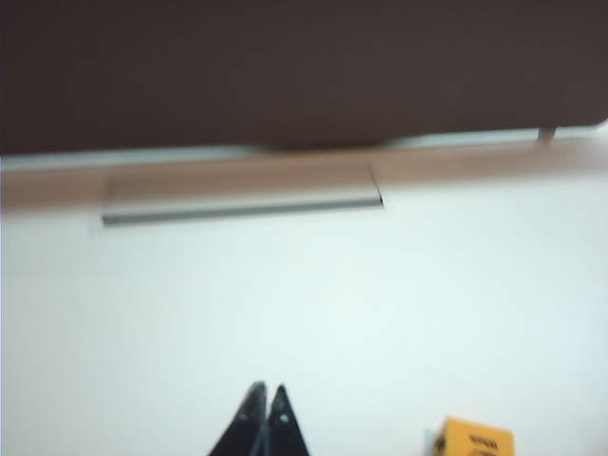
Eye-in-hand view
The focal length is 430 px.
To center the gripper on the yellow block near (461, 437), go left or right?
Right
